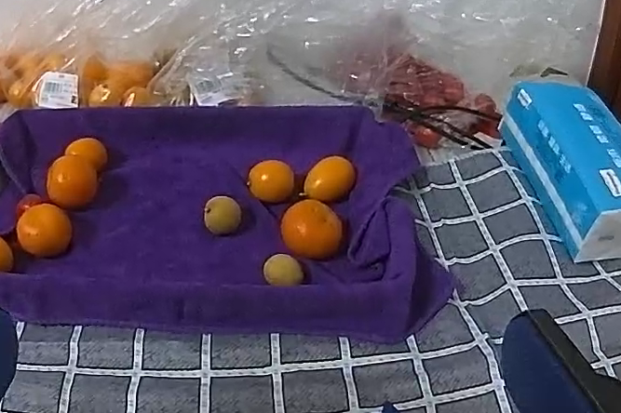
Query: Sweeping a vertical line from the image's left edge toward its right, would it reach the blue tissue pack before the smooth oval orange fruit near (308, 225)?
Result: no
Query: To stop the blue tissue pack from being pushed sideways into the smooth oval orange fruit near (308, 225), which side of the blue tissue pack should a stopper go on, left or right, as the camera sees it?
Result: left
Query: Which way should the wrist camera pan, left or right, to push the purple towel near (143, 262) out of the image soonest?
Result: right
